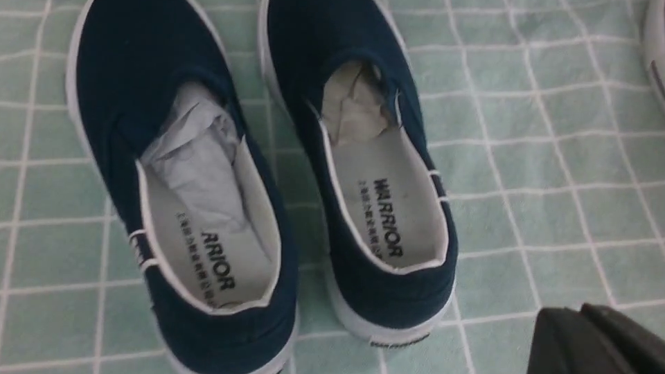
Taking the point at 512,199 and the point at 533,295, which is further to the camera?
the point at 512,199

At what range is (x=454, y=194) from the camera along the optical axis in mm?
391

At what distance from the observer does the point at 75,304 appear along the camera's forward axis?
32.4cm

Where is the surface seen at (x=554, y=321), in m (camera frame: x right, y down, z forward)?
(0.038, 0.023, 0.108)

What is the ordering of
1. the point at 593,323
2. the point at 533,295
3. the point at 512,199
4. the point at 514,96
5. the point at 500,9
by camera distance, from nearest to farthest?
1. the point at 593,323
2. the point at 533,295
3. the point at 512,199
4. the point at 514,96
5. the point at 500,9

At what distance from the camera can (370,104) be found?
365 millimetres

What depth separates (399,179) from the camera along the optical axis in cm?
36.2

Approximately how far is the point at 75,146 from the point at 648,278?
350 millimetres

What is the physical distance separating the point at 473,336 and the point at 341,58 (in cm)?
16.5

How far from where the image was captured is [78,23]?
0.386 m

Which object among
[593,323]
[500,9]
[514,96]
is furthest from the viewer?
[500,9]

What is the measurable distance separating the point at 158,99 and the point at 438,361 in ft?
0.648

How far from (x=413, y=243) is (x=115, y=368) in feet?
0.541

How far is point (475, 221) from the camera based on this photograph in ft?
1.251

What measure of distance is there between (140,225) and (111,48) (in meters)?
0.122

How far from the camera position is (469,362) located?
1.093 feet

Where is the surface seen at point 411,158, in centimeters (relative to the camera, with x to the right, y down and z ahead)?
(4.2, -1.5, 33.2)

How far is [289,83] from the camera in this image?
1.196 ft

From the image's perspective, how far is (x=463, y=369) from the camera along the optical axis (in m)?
0.331

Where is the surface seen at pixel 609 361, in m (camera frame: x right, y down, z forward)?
(0.042, 0.027, 0.096)

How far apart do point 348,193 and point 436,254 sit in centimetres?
8.6

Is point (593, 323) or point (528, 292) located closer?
point (593, 323)
